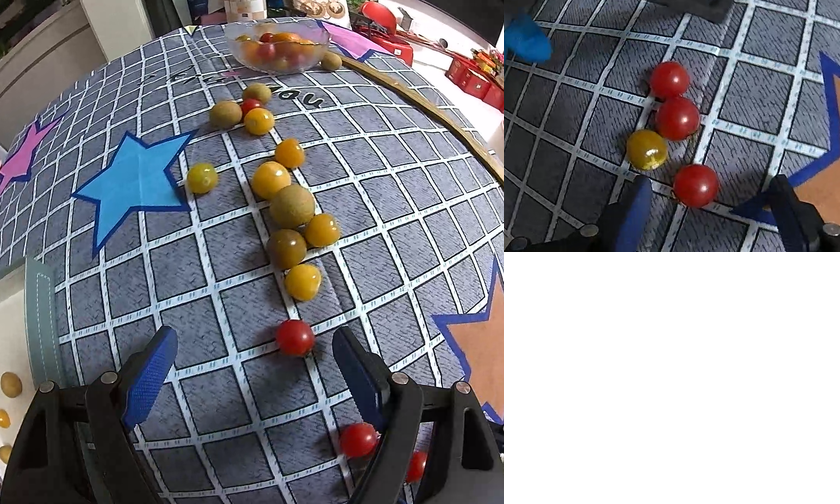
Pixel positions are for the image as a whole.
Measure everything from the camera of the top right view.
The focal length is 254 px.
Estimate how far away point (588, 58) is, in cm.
16.2
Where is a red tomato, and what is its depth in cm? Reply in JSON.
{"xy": [695, 185], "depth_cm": 11.4}
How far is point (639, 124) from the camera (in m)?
0.143
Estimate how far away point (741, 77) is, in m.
0.142
